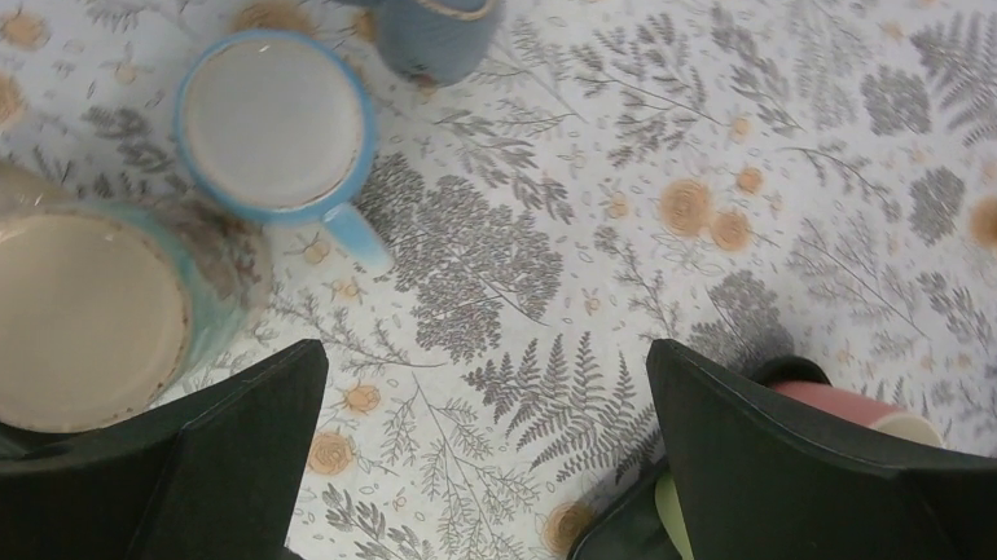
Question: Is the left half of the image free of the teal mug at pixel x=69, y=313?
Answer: no

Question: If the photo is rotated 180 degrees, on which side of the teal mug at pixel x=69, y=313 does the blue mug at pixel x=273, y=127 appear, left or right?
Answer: left

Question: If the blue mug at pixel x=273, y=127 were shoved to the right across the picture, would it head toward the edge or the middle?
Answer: the middle

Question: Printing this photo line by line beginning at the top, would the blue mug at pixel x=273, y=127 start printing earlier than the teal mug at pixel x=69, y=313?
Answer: yes

